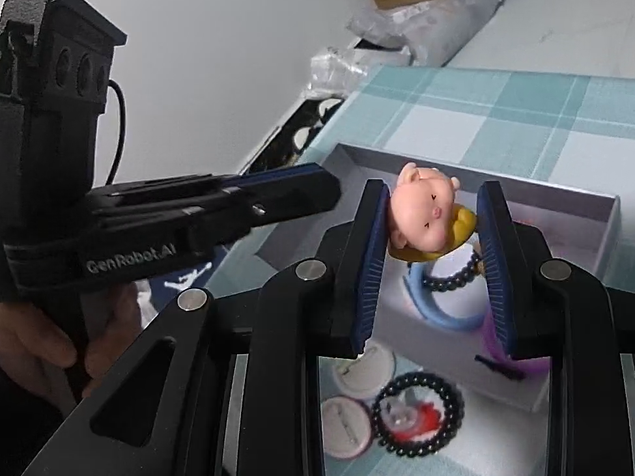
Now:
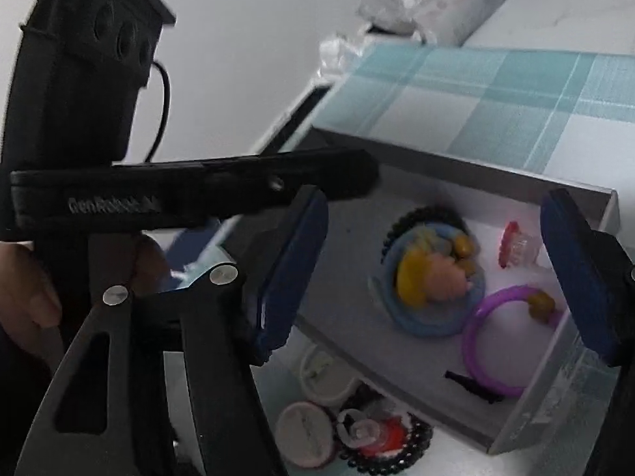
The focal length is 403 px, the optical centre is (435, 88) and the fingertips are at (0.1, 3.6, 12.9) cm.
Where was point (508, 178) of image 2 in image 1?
[519, 186]
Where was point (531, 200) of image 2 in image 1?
[545, 207]
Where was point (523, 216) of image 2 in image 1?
[541, 221]
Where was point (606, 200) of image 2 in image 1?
[611, 204]
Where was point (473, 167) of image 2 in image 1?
[485, 176]
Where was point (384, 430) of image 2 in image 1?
[420, 414]
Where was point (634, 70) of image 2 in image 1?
[624, 91]
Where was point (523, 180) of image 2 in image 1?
[534, 188]
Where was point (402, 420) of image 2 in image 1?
[434, 404]
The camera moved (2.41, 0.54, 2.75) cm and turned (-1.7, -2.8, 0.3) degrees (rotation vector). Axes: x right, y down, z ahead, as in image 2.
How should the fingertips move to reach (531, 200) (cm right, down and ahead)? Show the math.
Match in image 1: (545, 207)
Lens distortion: too large to triangulate
Estimated depth ≈ 16.0 cm
Right of the camera ≈ 4.0 cm
Down from the camera ≈ 4.7 cm
From the fingertips = (right, down, depth) - fingertips = (4.0, 4.7, 16.0) - (0.1, 3.6, 12.9) = (3.9, 1.1, 3.1) cm
Between the fingers? no
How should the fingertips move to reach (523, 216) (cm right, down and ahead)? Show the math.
Match in image 1: (541, 221)
Lens distortion: too large to triangulate
Estimated depth ≈ 17.3 cm
Right of the camera ≈ 4.0 cm
Down from the camera ≈ 5.8 cm
From the fingertips = (right, down, depth) - fingertips = (4.0, 5.8, 17.3) - (0.1, 3.6, 12.9) = (3.9, 2.2, 4.4) cm
Between the fingers? no
